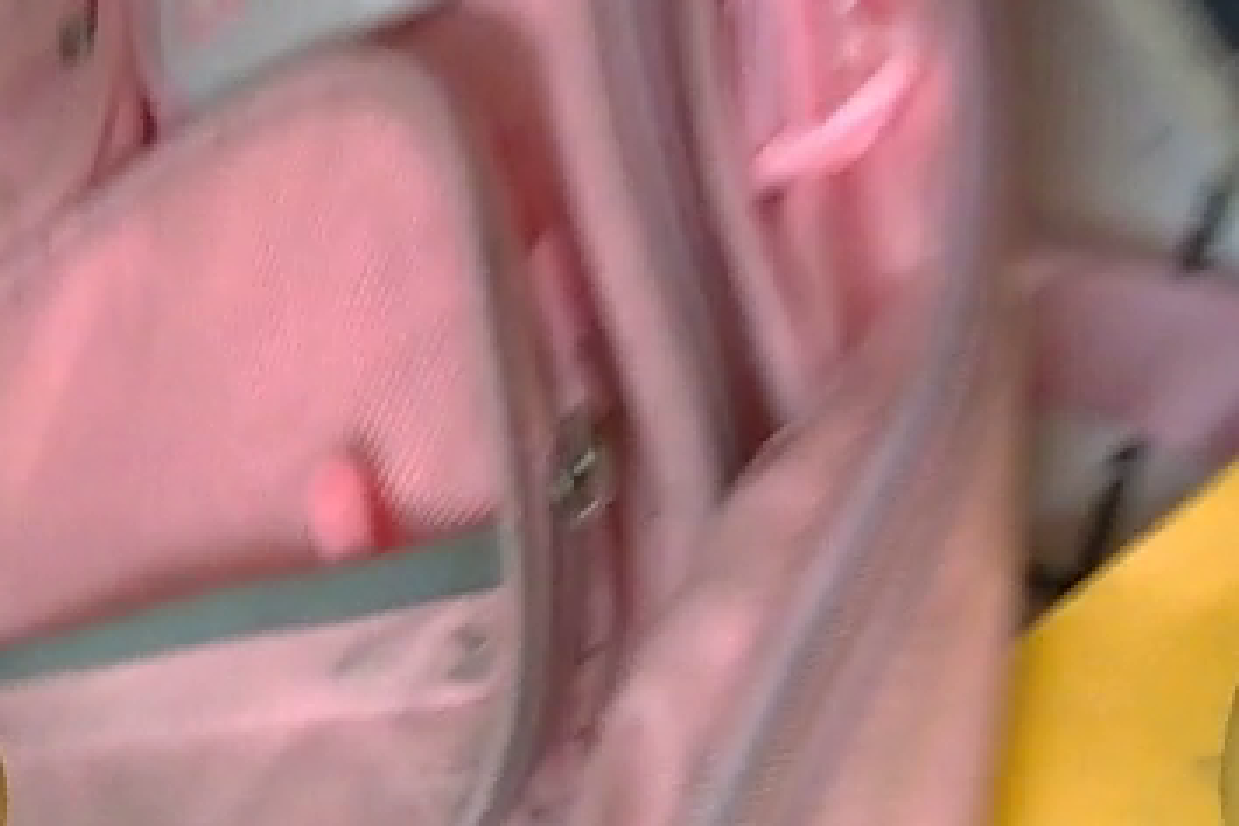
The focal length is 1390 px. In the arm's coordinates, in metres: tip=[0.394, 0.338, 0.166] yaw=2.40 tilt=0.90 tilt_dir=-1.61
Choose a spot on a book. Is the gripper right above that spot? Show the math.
Book: at (1223, 586)
Spot straight below the gripper: (1191, 598)
Gap right in the picture ≈ 0.004 m
Gap up in the picture ≈ 0.001 m
Picture right, in the arm's axes = (cos(yaw), sin(yaw)) = (cos(2.40), sin(2.40)) = (-0.737, 0.675)
Picture up, in the arm's axes = (-sin(yaw), cos(yaw)) = (-0.675, -0.737)
Move = gap right × picture right + gap up × picture up = 0.004 × (-0.737, 0.675) + 0.001 × (-0.675, -0.737) = (-0.004, 0.002) m
Goal = tip + move = (0.394, 0.338) + (-0.004, 0.002) = (0.390, 0.340) m
Distance to move = √((-0.004)² + 0.002²) = 0.004 m
Lined up (within 0.02 m)? 0.004 < 0.02, so yes
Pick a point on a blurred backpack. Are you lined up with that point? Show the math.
Blurred backpack: at (330, 358)
Spot straight below the gripper: (1191, 598)
Gap right in the picture ≈ -0.127 m
Gap up in the picture ≈ 0.040 m
Picture right, in the arm's axes = (cos(yaw), sin(yaw)) = (cos(2.40), sin(2.40)) = (-0.737, 0.675)
Picture up, in the arm's axes = (-sin(yaw), cos(yaw)) = (-0.675, -0.737)
Move = gap right × picture right + gap up × picture up = -0.127 × (-0.737, 0.675) + 0.040 × (-0.675, -0.737) = (0.067, -0.115) m
Goal = tip + move = (0.394, 0.338) + (0.067, -0.115) = (0.461, 0.223) m
Distance to move = √(0.067² + (-0.115)²) = 0.133 m
Lined up (within 0.02 m)? 0.133 ≥ 0.02, so no
